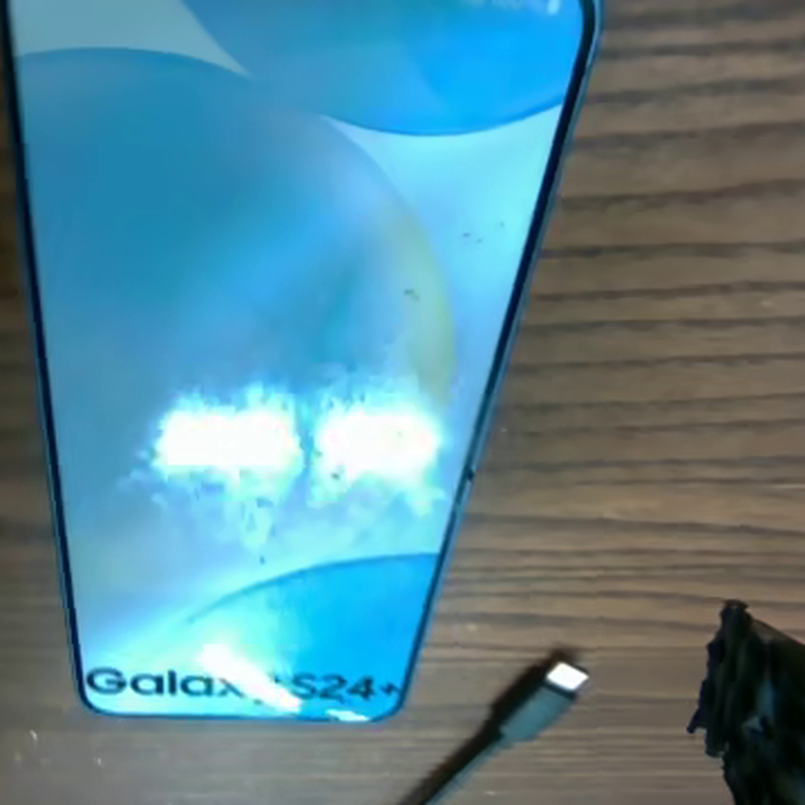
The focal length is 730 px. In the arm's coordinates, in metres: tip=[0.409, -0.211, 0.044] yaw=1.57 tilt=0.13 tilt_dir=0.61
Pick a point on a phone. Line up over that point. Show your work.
Phone: at (294, 153)
Where the gripper would land: (292, 477)
Error right in the picture ≈ 0.001 m
Error up in the picture ≈ 0.056 m
Picture right, in the arm's axes = (cos(yaw), sin(yaw)) = (cos(1.57), sin(1.57)) = (0.001, 1.000)
Picture up, in the arm's axes = (-sin(yaw), cos(yaw)) = (-1.000, 0.001)
Move = error right × picture right + error up × picture up = 0.001 × (0.001, 1.000) + 0.056 × (-1.000, 0.001) = (-0.056, 0.001) m
Goal = tip + move = (0.409, -0.211) + (-0.056, 0.001) = (0.353, -0.210) m
Distance to move = √((-0.056)² + 0.001²) = 0.056 m
Lined up before moving (within 0.02 m)? 0.056 ≥ 0.02, so no
